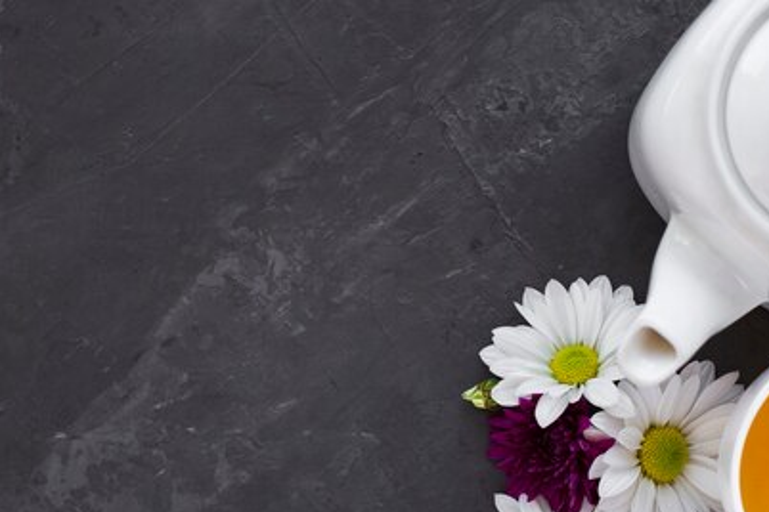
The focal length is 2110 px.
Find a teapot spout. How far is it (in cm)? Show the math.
Position in the image: (683, 306)
Edges: (637, 383), (714, 251)
Size in the image = sqrt((714 - 637)^2 + (383 - 251)^2) = 153 px
True size ≈ 4.6 cm
Distance from the camera = focal length * true size / size in the image = 2110 * 4.6 / 153 = 63.4 cm
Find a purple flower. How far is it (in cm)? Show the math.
Position in the image: (548, 455)
Edges: (492, 417), (597, 488)
Size in the image = sqrt((597 - 492)^2 + (488 - 417)^2) = 127 px
True size ≈ 4.3 cm
Distance from the camera = focal length * true size / size in the image = 2110 * 4.3 / 127 = 71.4 cm
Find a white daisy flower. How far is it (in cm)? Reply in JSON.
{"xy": [666, 457], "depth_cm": 69.7}
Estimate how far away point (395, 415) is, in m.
0.753
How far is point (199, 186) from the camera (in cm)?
74.9
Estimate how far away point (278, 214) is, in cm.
74.8
